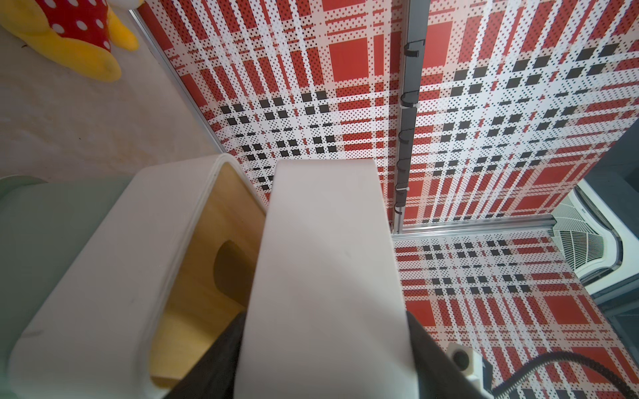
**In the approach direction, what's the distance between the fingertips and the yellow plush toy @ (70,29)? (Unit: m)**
0.220 metres

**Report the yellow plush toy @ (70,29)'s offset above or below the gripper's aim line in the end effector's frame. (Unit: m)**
0.129 metres up

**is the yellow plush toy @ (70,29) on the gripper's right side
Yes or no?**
No

